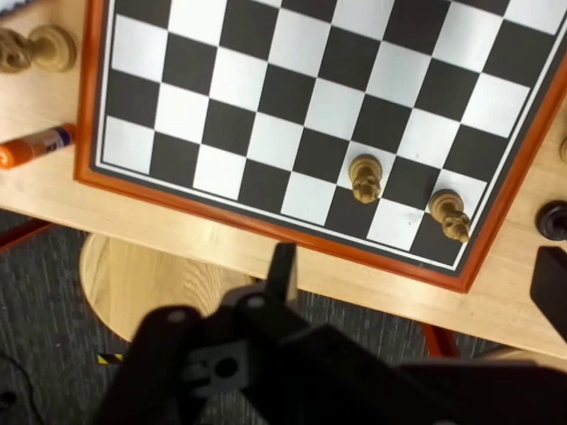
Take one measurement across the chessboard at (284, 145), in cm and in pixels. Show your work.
Physical span ~ 38.9 cm
Opposite edges: (77, 145), (538, 145)
Apparent span = 538 - 77 = 461 px
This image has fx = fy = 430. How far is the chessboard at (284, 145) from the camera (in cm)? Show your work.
Distance = focal length * physical span / apparent span = 430 * 38.9 / 461 = 36.3 cm
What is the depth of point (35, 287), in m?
1.57
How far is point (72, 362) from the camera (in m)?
1.71
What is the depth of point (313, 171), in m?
0.37
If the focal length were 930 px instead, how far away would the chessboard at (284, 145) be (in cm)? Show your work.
Distance = focal length * physical span / apparent span = 930 * 38.9 / 461 = 78.5 cm
